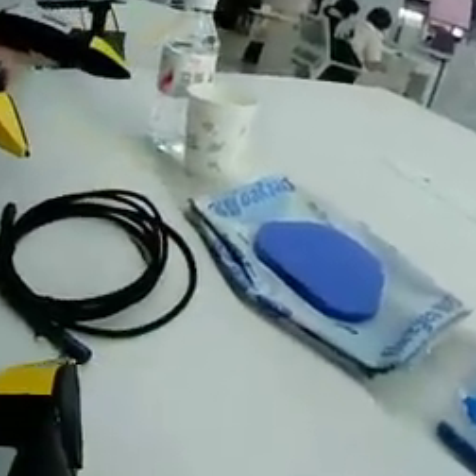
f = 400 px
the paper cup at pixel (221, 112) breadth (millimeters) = 59
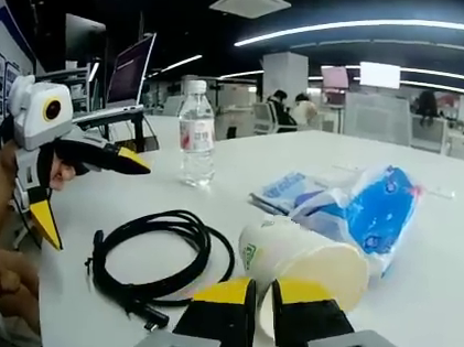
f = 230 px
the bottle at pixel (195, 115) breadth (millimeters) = 57
